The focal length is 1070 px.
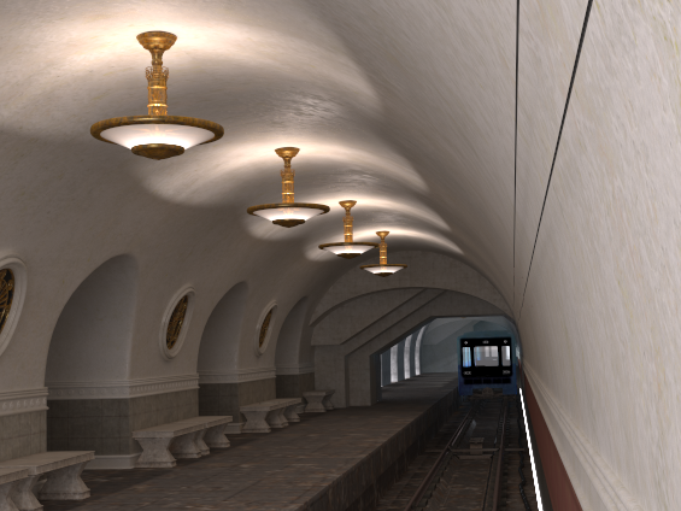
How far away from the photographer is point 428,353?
64448 mm

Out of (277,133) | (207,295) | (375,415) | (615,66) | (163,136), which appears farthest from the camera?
(375,415)

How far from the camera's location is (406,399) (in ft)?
106

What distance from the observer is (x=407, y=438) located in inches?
859

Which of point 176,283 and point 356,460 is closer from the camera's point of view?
point 356,460

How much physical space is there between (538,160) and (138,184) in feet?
31.4

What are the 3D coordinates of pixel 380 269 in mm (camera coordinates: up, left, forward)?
(-287, -825, 22124)

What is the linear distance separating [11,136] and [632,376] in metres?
8.05

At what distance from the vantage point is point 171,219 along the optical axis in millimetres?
14092

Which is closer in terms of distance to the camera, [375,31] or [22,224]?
[375,31]

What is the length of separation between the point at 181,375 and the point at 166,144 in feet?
32.1

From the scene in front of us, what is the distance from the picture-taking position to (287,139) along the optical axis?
1238cm

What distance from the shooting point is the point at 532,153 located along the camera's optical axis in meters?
3.24

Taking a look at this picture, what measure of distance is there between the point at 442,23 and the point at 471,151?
8.27 feet

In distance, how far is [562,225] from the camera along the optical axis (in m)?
3.03

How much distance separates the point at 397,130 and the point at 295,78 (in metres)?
1.04

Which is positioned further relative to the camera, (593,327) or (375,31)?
(375,31)

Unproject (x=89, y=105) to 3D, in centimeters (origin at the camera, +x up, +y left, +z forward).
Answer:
(133, 223, 952)

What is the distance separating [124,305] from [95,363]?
98cm

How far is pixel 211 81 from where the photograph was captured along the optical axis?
966 centimetres

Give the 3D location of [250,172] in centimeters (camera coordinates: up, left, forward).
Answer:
(108, 118, 1401)

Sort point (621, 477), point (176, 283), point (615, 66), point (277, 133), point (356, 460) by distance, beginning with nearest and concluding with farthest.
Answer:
1. point (615, 66)
2. point (621, 477)
3. point (277, 133)
4. point (356, 460)
5. point (176, 283)

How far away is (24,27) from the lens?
7.58 meters
